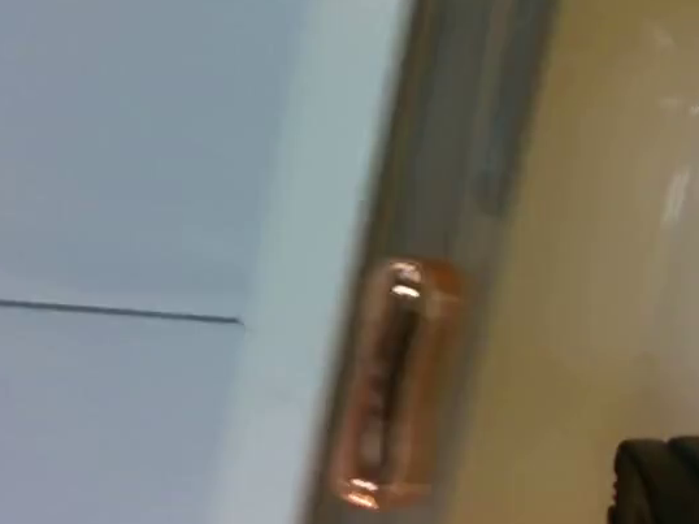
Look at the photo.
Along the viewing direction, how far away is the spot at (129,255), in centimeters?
43.1 centimeters
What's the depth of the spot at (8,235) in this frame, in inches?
15.7 inches
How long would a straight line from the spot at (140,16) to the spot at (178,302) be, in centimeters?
15.4 centimeters
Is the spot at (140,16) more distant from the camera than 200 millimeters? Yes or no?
Yes
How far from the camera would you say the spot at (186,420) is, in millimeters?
483 millimeters
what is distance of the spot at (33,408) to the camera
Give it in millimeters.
426 millimeters
